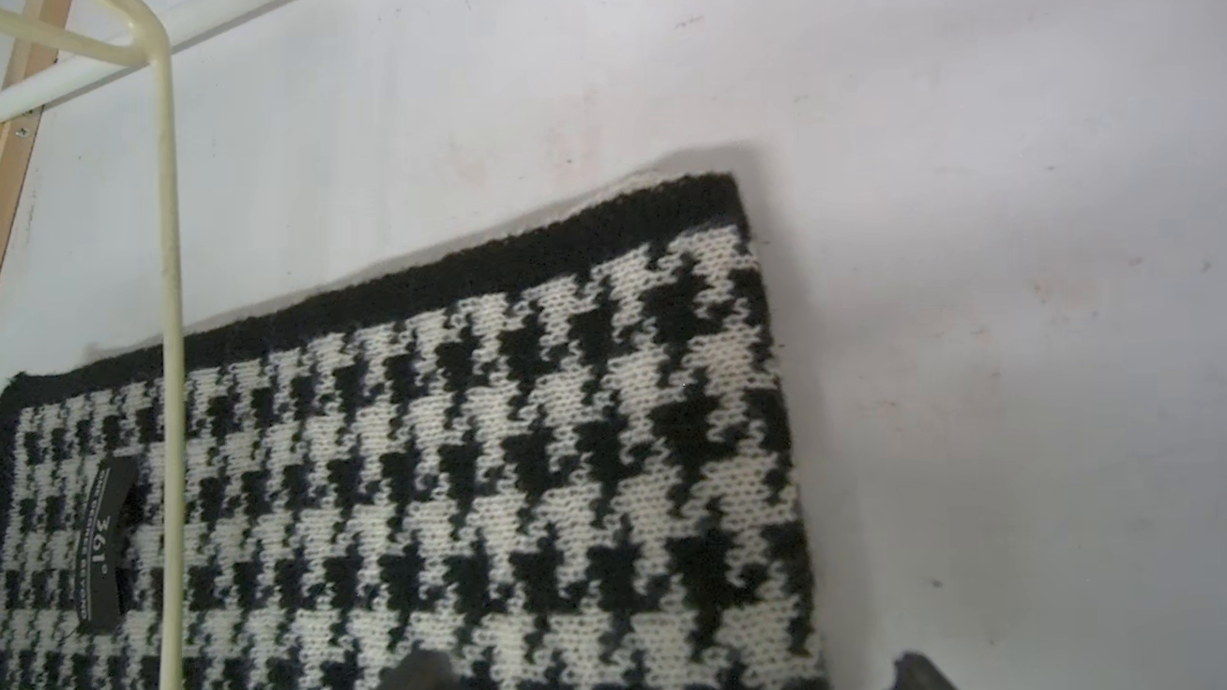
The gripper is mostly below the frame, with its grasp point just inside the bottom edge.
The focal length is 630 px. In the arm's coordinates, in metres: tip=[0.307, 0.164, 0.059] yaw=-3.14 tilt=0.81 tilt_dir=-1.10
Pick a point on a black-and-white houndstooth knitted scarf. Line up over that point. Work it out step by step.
Black-and-white houndstooth knitted scarf: at (493, 441)
Where the gripper would land: (734, 639)
Error right in the picture ≈ -0.063 m
Error up in the picture ≈ 0.038 m
Picture right, in the arm's axes = (cos(yaw), sin(yaw)) = (cos(-3.14), sin(-3.14)) = (-1.000, -0.002)
Picture up, in the arm's axes = (-sin(yaw), cos(yaw)) = (0.002, -1.000)
Move = error right · picture right + error up · picture up = -0.063 · (-1.000, -0.002) + 0.038 · (0.002, -1.000) = (0.063, -0.038) m
Target = tip + move = (0.307, 0.164) + (0.063, -0.038) = (0.370, 0.126) m
Length of the move = √(0.063² + (-0.038)²) = 0.074 m
Lined up already (within 0.02 m)? 0.074 ≥ 0.02, so no
